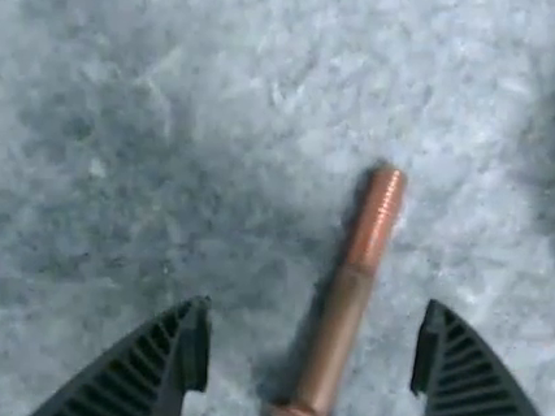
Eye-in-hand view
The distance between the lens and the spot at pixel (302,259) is 150 millimetres.
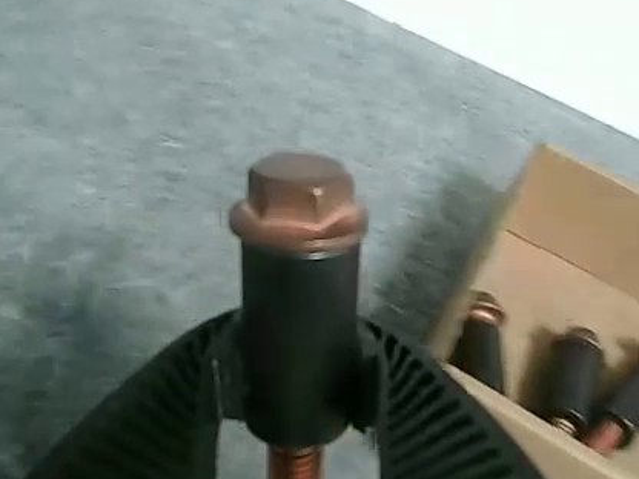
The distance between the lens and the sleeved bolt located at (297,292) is 110 millimetres.
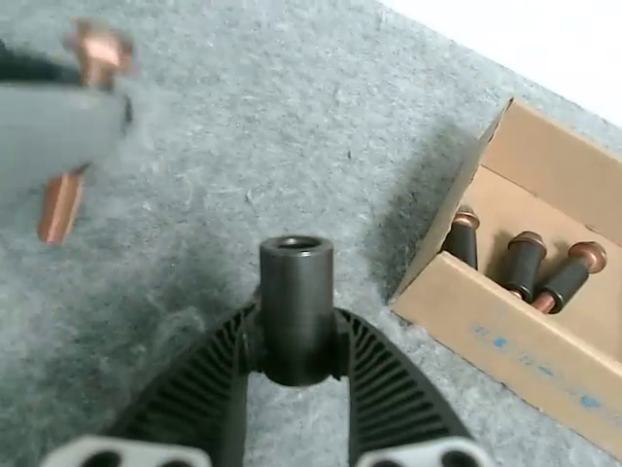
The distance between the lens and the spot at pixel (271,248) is 113 millimetres.
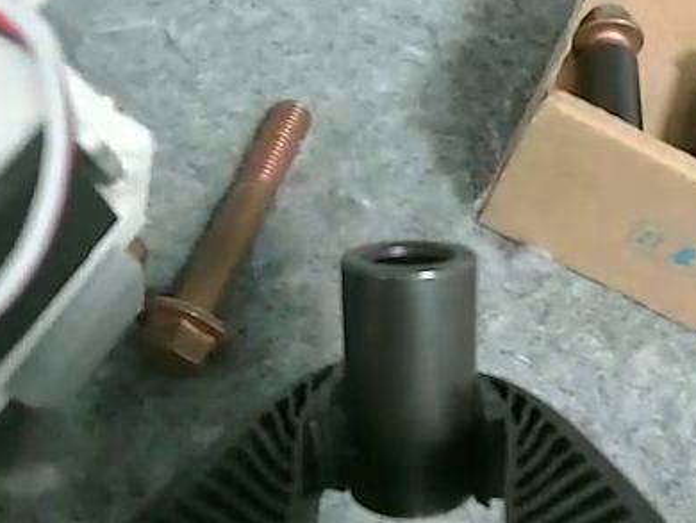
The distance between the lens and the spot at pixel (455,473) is 116 millimetres.
